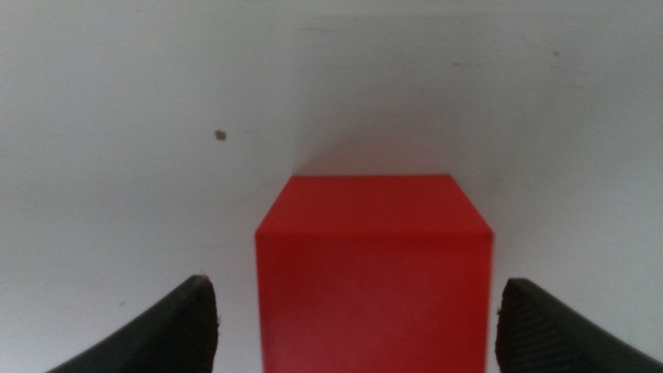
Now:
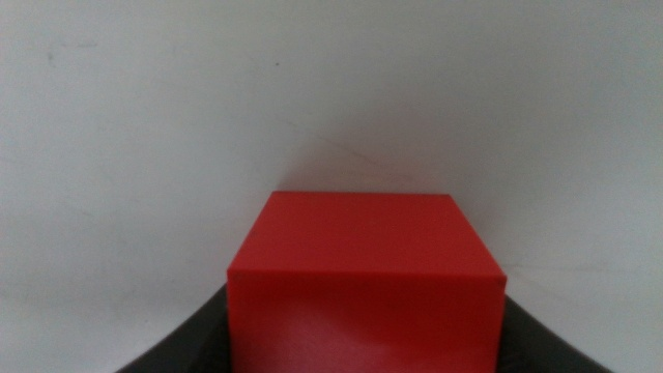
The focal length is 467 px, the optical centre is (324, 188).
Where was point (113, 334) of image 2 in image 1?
out of view
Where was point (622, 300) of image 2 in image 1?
[23, 198]
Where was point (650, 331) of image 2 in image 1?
[59, 227]
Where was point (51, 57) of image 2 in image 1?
out of view
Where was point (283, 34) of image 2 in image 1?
out of view
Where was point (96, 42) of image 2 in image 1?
out of view
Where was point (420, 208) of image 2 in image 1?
moved
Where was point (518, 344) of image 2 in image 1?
on the gripper
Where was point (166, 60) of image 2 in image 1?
out of view
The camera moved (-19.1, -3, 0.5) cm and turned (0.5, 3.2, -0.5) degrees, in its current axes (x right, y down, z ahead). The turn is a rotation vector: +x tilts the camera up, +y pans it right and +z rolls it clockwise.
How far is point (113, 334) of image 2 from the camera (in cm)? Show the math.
In image 1: out of view, so can't triangulate
Estimated depth: about 14.1 cm
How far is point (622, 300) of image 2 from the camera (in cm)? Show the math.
In image 1: (23, 198)
Lens distortion: small
Without the rotation = (23, 198) rotated by (-0.5, -3.2, 0.5) degrees = (-16, 200)
Disparity in x = -16 - 622 = -638 px
Pixels from centre = -16 - 324 = -340 px
Depth = (focal length * move right - pixels from centre * move ahead) / disparity = (467 * (-19.1) - (-340) * 0.5) / (-638) = (-8919.7 - (-170)) / (-638) = -8749.7 / (-638) = 13.7 cm
